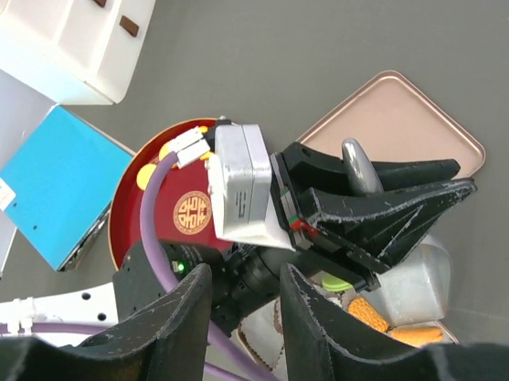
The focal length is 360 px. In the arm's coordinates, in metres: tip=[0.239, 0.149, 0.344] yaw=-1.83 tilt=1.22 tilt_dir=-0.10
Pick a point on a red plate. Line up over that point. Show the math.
Red plate: at (184, 218)
Going straight down, the gripper lands at: (352, 314)
Gap right in the picture ~ -0.249 m
Gap up in the picture ~ 0.153 m
Picture right, in the arm's axes = (cos(yaw), sin(yaw)) = (cos(-1.83), sin(-1.83)) = (-0.256, -0.967)
Picture up, in the arm's axes = (-sin(yaw), cos(yaw)) = (0.967, -0.256)
Move = gap right * picture right + gap up * picture up = -0.249 * (-0.256, -0.967) + 0.153 * (0.967, -0.256) = (0.212, 0.202) m
New position = tip + move = (0.239, 0.149) + (0.212, 0.202) = (0.451, 0.351) m
Distance to move = sqrt(0.212**2 + 0.202**2) = 0.293 m
Lined up before moving (within 0.02 m)? 0.293 >= 0.02, so no
